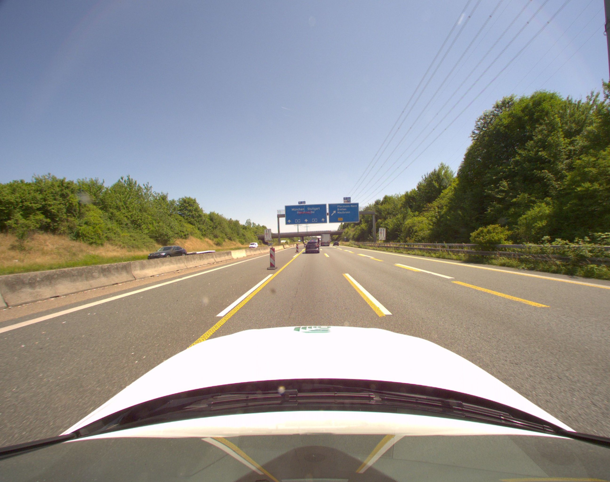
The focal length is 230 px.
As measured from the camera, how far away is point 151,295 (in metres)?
6.69

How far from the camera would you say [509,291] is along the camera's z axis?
6732 mm

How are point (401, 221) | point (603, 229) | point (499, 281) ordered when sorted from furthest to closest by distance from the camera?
point (401, 221) > point (603, 229) > point (499, 281)

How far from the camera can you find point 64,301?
20.5ft

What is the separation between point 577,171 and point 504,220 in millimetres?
5825

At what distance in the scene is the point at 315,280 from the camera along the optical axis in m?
9.05

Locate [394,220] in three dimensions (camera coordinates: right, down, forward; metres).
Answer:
(17.50, -3.99, 47.09)

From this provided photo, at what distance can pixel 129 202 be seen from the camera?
42.7 m

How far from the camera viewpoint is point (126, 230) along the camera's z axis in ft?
134

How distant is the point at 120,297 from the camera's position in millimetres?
6527

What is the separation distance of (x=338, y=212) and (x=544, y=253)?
133 ft

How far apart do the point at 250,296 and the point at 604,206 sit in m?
17.3

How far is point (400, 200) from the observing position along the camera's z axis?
63.2 meters

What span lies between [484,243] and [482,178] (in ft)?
52.5

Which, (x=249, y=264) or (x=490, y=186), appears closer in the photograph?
(x=249, y=264)

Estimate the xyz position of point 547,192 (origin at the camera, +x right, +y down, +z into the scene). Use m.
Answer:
(17.97, -3.49, 17.25)

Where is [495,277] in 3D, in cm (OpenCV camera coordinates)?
(744, 149, 912)

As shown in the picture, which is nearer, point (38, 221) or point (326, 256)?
point (326, 256)

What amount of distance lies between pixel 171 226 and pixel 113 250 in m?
16.8

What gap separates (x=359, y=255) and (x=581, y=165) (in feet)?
53.0

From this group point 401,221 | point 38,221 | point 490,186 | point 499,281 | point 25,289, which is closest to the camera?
point 25,289

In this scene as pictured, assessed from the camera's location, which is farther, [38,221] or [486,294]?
[38,221]

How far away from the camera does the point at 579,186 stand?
42.5 ft
